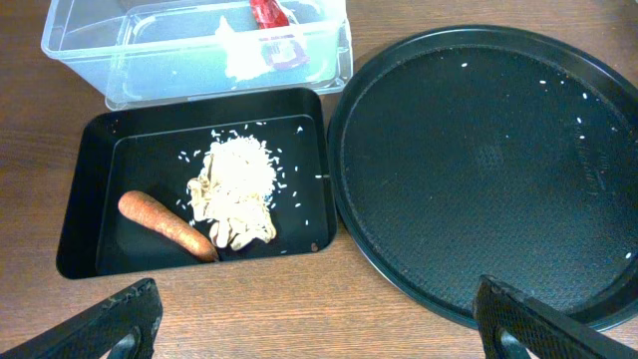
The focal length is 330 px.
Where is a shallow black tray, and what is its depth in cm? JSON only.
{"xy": [136, 140], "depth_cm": 39.5}
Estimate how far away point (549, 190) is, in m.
0.340
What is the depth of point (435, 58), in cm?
41.5
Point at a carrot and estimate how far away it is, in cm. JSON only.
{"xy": [143, 209], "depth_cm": 32.8}
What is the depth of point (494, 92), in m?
0.390
